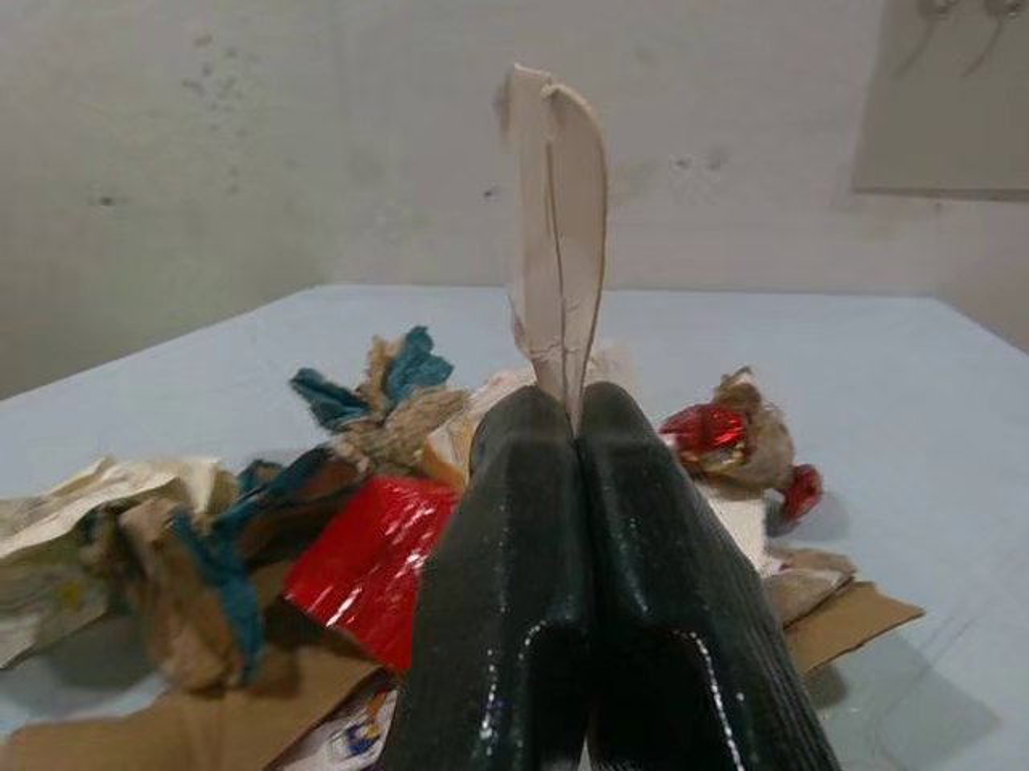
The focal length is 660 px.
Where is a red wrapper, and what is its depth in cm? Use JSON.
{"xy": [351, 582], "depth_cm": 22.0}
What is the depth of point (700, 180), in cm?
81.4
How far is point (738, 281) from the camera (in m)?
0.84
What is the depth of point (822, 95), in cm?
77.9
